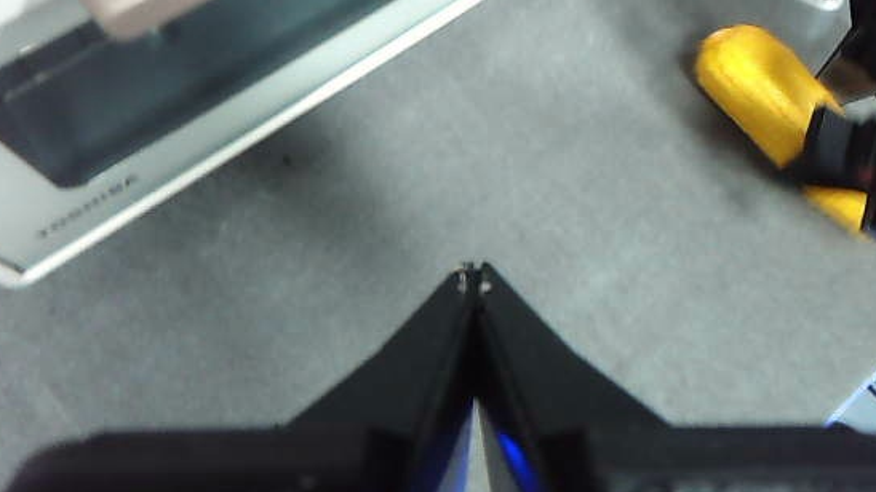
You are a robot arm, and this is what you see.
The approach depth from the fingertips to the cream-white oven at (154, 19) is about 6.8 cm.
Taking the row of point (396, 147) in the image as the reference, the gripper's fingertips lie below it.
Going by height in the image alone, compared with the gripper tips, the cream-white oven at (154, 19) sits higher.
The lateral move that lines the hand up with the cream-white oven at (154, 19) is 7.7 cm left.
